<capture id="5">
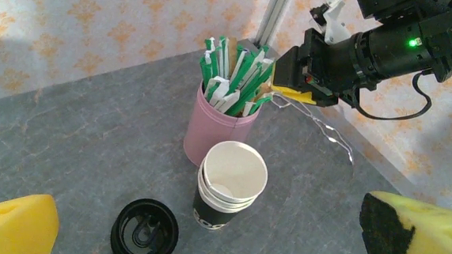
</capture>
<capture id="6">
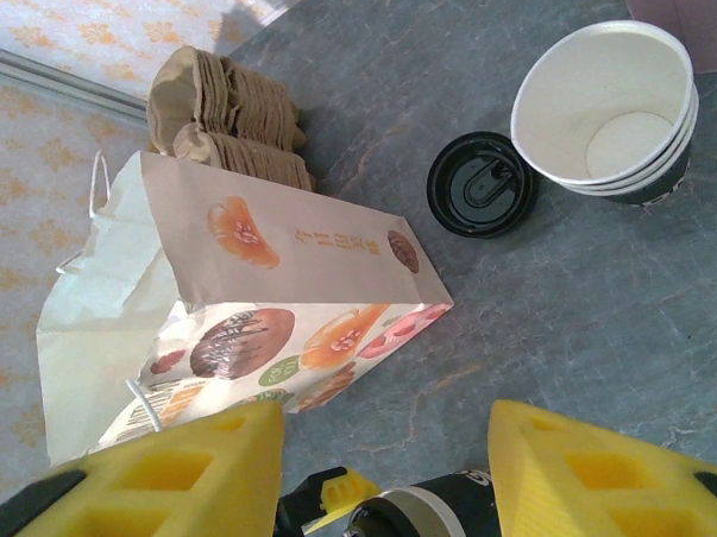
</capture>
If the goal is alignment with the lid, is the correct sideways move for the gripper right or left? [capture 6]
right

